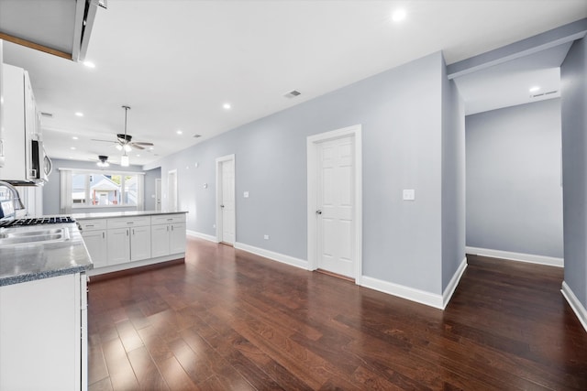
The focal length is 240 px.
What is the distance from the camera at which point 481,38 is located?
7.65ft

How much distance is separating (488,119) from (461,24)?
10.2 feet

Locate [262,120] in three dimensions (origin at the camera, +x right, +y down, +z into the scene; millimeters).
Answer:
(-607, -1485, 4672)

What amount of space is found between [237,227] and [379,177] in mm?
3443

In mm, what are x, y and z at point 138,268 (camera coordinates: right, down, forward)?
(-2577, 1216, 3922)

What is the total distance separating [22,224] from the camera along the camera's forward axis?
2334 mm

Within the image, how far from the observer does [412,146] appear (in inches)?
106

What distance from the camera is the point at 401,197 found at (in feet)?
9.13

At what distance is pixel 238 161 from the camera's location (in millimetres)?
5258

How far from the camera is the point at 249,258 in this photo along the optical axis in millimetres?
4441

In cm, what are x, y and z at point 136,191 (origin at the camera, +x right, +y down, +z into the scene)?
(-740, -17, 1112)

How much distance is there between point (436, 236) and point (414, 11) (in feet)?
6.97

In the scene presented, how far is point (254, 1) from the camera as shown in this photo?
187 cm

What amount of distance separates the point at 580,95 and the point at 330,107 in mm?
2549

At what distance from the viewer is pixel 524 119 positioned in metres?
4.05

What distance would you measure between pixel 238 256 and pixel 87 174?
9572 millimetres

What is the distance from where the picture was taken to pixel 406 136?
8.96 feet

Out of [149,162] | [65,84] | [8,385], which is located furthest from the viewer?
[149,162]

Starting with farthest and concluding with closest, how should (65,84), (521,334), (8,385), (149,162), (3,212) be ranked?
(149,162), (65,84), (3,212), (521,334), (8,385)

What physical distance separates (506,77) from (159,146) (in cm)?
814

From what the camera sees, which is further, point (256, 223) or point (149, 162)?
point (149, 162)

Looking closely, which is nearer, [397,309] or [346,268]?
[397,309]

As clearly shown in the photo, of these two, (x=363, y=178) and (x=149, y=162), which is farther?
(x=149, y=162)
